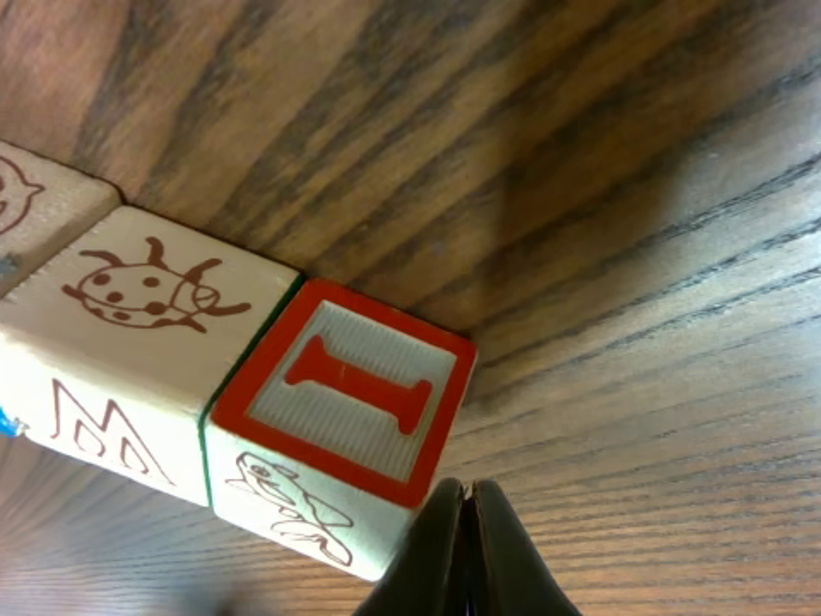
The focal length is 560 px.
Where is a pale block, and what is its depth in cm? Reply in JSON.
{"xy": [110, 344], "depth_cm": 7.3}
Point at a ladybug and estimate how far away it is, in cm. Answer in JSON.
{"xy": [139, 296], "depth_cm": 7.8}
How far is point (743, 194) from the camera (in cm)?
6.4
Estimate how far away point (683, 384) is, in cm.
8.7
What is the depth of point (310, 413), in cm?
7.6
